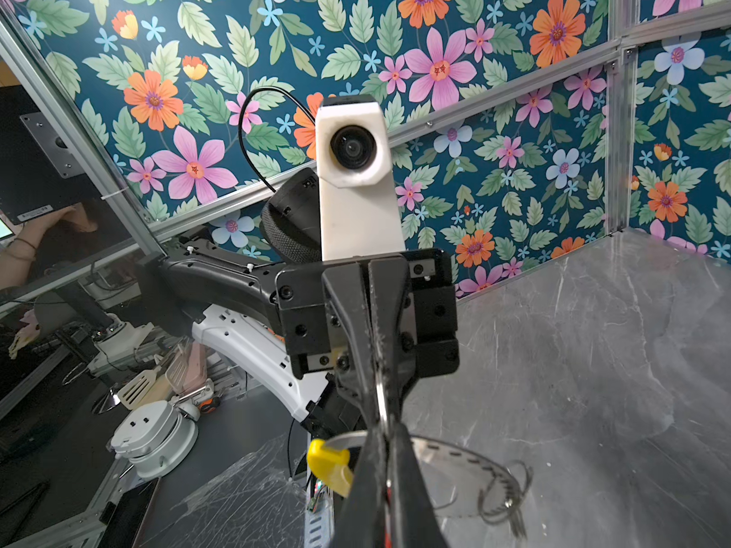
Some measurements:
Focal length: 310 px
Tell me the distance between the camera and point (309, 352). No need to be exact. Reply in plain English.
=> Close to 18 centimetres.
what depth is point (228, 519) at
No need to be exact. Reply in plain English.
=> Around 52 centimetres.
What's the z-distance of point (23, 482) from the camera? No need to be exact. Reply in plain English.
=> Around 213 centimetres.
What's the distance to point (32, 103) from the camera position? No need to be exact. Reply in plain English.
=> The camera is 62 centimetres from point (32, 103).
